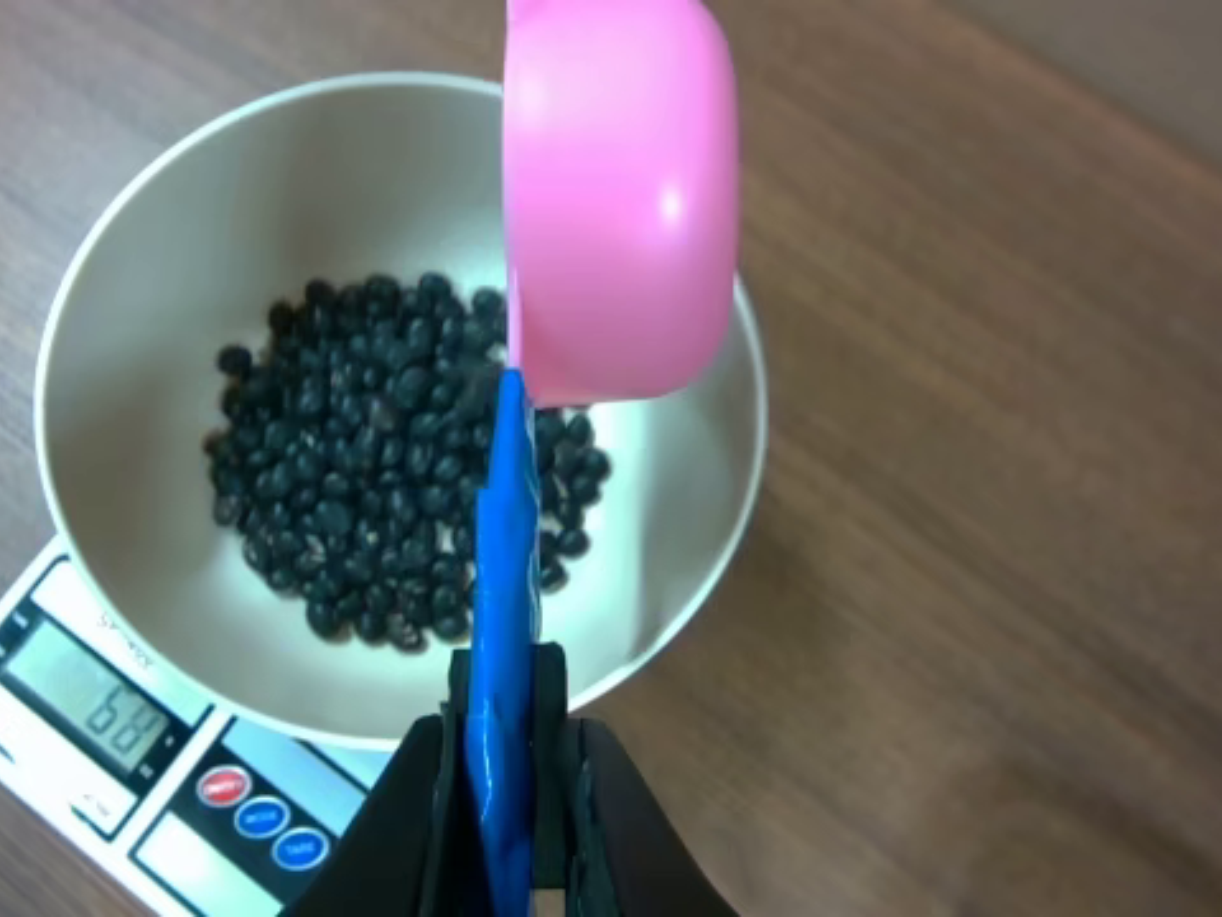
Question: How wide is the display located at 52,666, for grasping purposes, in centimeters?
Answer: 2.0 centimetres

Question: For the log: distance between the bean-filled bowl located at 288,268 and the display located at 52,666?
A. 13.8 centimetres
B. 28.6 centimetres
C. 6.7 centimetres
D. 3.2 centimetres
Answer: A.

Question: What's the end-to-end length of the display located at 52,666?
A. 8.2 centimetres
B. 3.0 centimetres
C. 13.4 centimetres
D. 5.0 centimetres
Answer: D.

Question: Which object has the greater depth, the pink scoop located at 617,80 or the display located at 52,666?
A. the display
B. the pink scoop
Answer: A.

